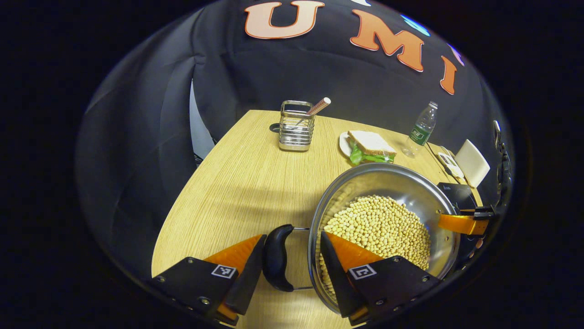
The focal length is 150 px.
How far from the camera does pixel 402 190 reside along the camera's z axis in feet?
0.677

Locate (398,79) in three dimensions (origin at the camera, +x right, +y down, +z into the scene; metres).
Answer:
(0.439, -0.406, 0.368)

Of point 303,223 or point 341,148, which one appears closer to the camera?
point 303,223

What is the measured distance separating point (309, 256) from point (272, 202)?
12.8cm

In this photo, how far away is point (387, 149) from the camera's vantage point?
0.295 metres

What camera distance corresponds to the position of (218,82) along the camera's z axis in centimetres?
45.8

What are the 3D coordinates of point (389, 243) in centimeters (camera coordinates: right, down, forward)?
(14.6, 12.9, 15.3)

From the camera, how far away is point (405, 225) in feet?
0.568

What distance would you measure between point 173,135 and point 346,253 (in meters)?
0.632

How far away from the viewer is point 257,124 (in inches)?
16.24

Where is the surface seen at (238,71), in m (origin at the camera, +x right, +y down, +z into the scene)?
(-0.220, -0.449, 0.458)

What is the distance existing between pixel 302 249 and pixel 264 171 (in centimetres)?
16.9

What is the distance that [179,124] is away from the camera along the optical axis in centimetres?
42.6

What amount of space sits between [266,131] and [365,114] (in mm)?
450

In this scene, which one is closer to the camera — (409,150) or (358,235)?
(358,235)

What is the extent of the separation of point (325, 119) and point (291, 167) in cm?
30.9

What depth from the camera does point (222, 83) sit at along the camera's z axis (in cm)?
47.3

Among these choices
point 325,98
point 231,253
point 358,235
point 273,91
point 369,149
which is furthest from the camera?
point 273,91

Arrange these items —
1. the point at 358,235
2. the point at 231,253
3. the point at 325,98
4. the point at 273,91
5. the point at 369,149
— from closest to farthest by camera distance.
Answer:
1. the point at 231,253
2. the point at 358,235
3. the point at 325,98
4. the point at 369,149
5. the point at 273,91

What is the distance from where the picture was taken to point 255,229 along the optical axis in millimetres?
182

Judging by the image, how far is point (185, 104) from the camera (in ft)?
1.379

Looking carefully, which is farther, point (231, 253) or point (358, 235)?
point (358, 235)

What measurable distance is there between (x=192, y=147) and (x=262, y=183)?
49.4 cm
